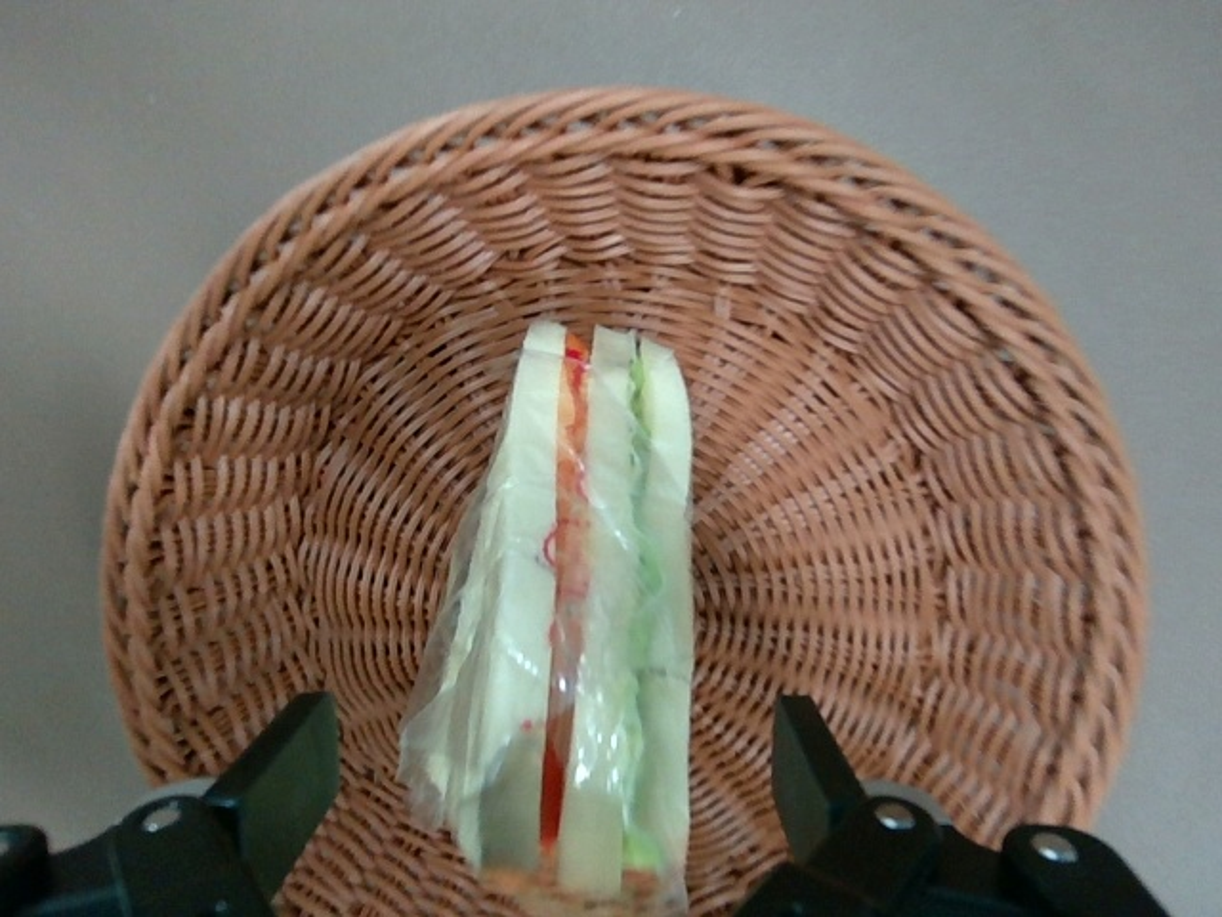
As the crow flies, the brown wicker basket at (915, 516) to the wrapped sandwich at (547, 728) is 15.0 cm.
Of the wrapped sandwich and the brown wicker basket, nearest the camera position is the wrapped sandwich.
